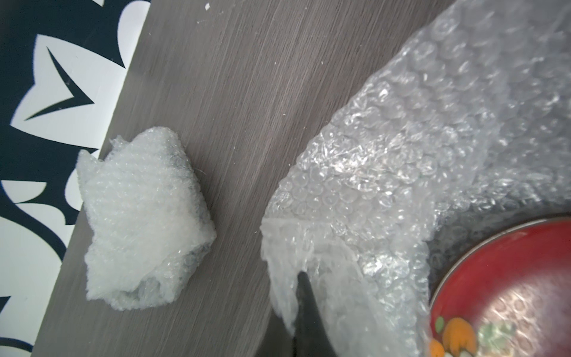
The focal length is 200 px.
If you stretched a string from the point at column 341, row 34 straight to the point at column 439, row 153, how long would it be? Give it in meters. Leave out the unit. 0.121
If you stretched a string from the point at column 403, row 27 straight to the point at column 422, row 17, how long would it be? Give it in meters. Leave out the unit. 0.012
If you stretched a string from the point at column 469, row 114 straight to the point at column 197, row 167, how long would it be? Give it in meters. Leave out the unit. 0.225
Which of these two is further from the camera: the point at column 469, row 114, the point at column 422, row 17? point at column 422, row 17
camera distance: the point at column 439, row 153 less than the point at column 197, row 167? Yep
